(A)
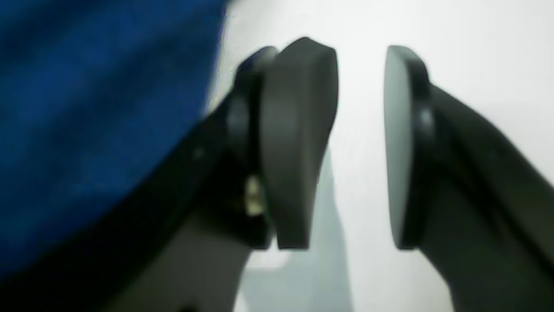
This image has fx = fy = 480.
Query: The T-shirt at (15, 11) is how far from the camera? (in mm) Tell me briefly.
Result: The depth is 148 mm.
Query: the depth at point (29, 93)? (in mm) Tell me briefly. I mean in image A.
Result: Around 153 mm.
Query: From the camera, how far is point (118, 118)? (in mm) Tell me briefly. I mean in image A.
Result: It's 155 mm away.
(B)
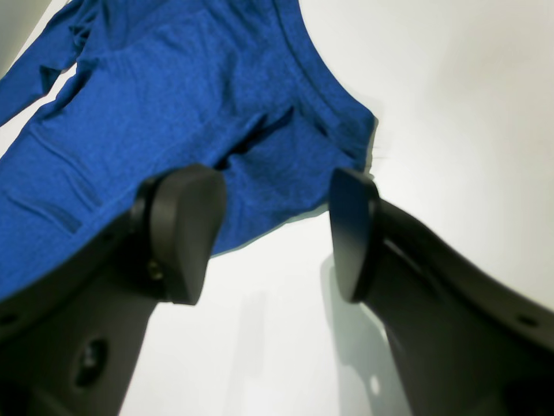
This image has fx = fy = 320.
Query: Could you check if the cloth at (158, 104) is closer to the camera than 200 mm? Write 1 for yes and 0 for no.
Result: 0
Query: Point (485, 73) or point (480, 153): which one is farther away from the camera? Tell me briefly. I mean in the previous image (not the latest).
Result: The farther one is point (485, 73).
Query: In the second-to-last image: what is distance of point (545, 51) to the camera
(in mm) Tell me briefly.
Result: Approximately 157 mm.
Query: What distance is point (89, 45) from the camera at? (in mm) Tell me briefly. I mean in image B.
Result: Looks like 419 mm.
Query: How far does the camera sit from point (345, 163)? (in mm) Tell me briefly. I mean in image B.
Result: Somewhere near 189 mm.
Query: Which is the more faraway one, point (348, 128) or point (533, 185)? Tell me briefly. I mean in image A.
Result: Point (348, 128) is farther.
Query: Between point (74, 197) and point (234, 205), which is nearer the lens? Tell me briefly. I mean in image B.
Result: I'd say point (234, 205).
